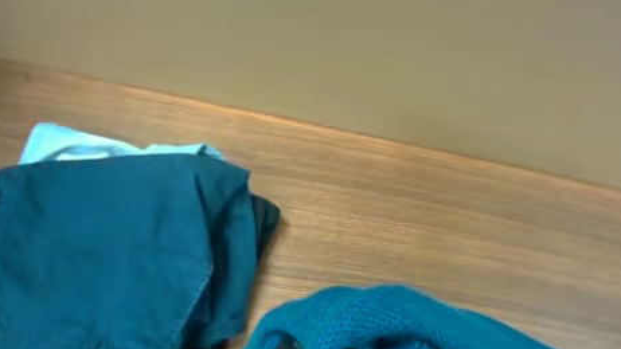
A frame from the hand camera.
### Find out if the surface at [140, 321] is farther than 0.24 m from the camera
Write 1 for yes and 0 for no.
1

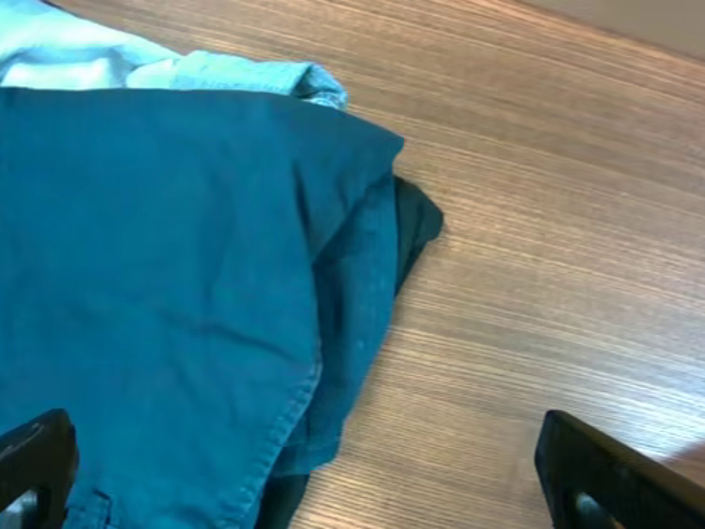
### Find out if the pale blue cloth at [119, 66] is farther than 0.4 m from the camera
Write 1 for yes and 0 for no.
0

